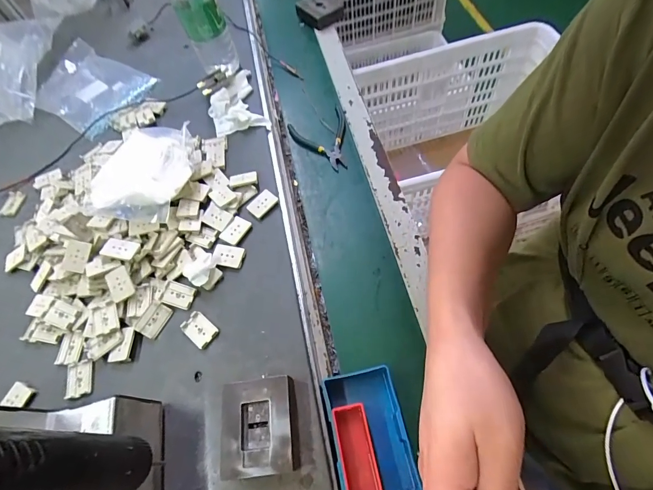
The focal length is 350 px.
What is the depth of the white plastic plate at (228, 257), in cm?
44.0
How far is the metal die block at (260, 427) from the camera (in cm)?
33.6
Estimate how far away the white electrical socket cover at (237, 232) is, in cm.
45.4
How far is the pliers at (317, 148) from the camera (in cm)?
56.0
